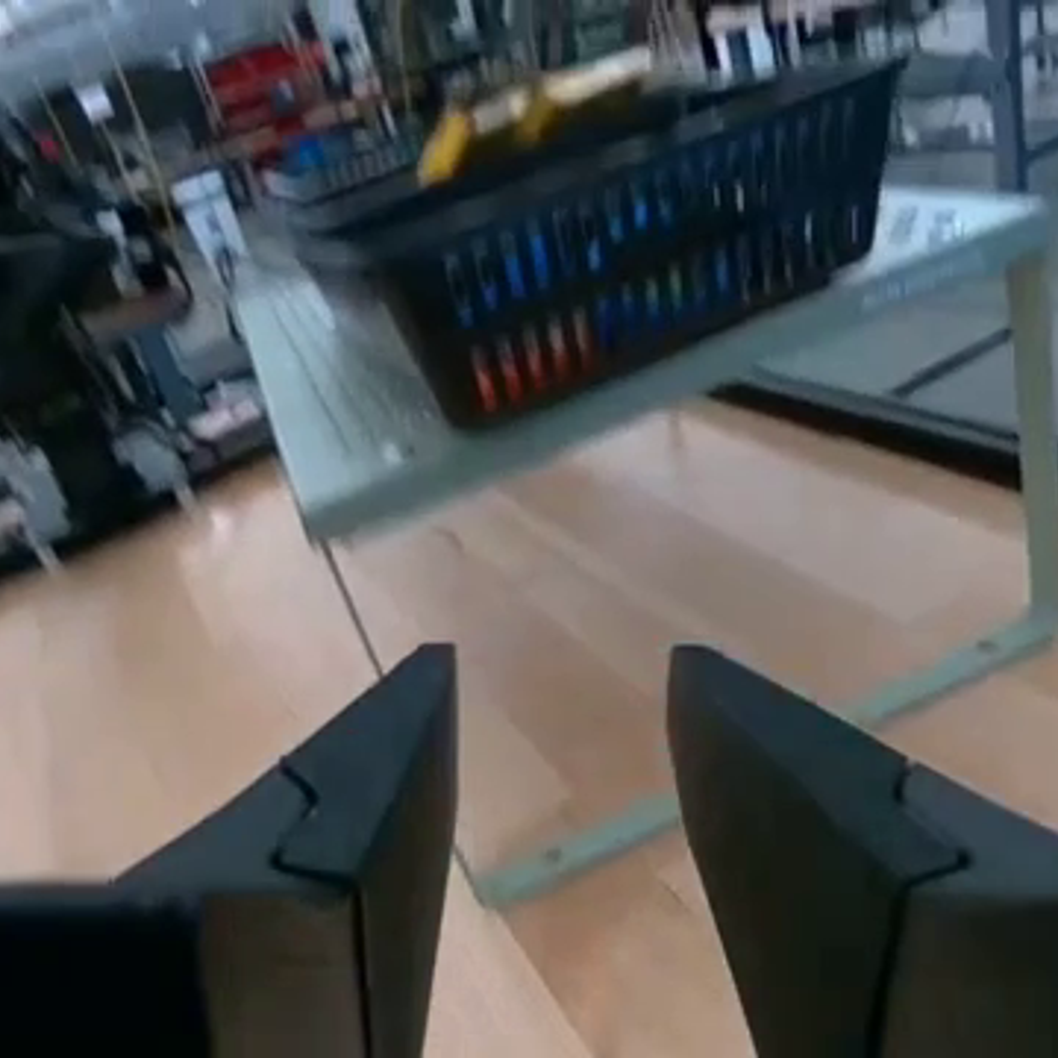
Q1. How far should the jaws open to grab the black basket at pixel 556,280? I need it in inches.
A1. Roughly 2.1 in

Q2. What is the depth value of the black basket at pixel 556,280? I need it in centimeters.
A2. Roughly 22.6 cm

